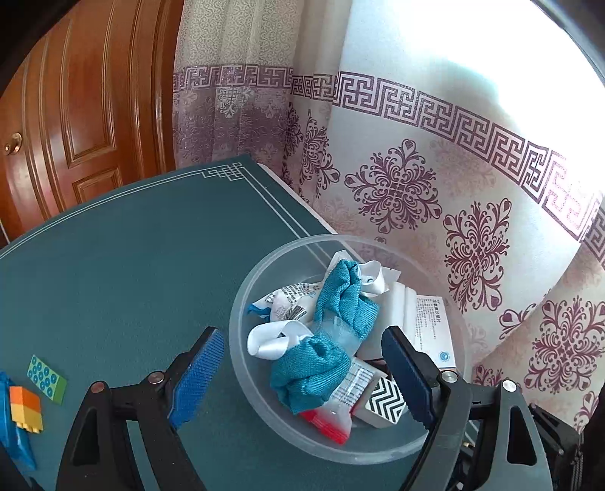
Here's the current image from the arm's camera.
Where along the depth axis is the teal table mat at pixel 132,264, counting from the camera? Tell me briefly.
Measured from the camera, the teal table mat at pixel 132,264 is 8.8 inches away.

Checking: how far is the spot at 318,187 from my camera right now? Tell me briefly.
The range from the camera to the spot at 318,187 is 13.1 inches.

